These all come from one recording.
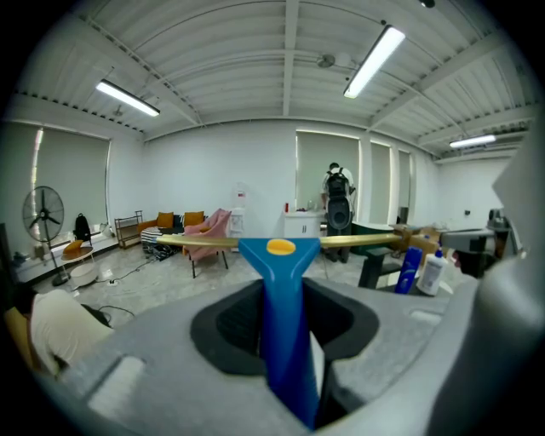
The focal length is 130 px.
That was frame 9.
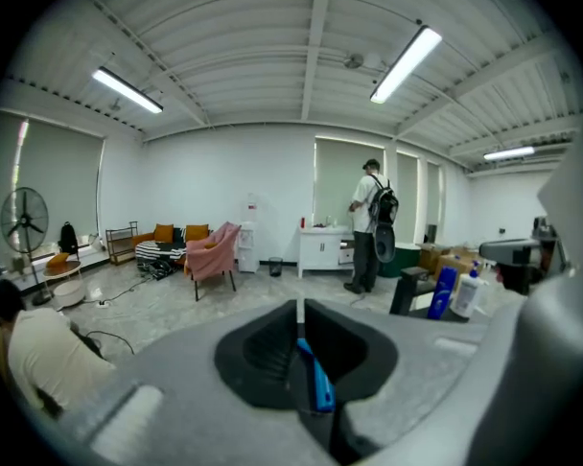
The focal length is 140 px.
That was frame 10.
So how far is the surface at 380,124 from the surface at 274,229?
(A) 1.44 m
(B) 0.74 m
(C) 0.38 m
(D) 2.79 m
D
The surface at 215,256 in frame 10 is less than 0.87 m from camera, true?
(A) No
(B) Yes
A
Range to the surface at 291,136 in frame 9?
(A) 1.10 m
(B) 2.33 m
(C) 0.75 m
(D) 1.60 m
B
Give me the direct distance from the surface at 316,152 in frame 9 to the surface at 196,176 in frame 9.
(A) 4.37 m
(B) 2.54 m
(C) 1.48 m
B
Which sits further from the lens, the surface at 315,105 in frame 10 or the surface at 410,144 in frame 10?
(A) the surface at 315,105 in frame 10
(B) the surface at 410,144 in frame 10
B
